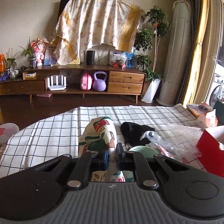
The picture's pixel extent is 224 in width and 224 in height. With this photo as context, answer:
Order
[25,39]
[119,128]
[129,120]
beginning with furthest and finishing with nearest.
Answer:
[25,39] → [129,120] → [119,128]

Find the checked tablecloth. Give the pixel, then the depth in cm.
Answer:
(53, 127), 46.2 cm

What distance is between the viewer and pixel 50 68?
58.70 inches

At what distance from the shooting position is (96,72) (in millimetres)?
1674

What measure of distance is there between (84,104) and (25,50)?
1.233 meters

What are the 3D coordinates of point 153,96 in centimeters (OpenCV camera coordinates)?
(67.6, -24.4, 202.4)

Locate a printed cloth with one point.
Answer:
[102, 135]

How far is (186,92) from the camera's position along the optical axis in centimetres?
166.9

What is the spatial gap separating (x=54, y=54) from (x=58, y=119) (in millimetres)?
1524

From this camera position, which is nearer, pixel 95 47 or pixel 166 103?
pixel 95 47

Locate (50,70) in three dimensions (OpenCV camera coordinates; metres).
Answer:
(-0.845, -0.574, 1.566)

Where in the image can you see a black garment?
[135, 132]

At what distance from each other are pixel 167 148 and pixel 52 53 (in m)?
1.879

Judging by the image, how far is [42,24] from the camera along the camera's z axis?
1.359m

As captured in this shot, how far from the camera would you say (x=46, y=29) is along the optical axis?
1.418 meters

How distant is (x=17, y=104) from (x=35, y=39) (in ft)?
3.276

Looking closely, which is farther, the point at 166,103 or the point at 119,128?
the point at 166,103

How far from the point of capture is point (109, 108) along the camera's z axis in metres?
0.651

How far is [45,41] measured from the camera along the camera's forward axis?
146.1cm

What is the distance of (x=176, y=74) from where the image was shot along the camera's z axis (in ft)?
5.722

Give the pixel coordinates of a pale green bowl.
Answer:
(143, 150)
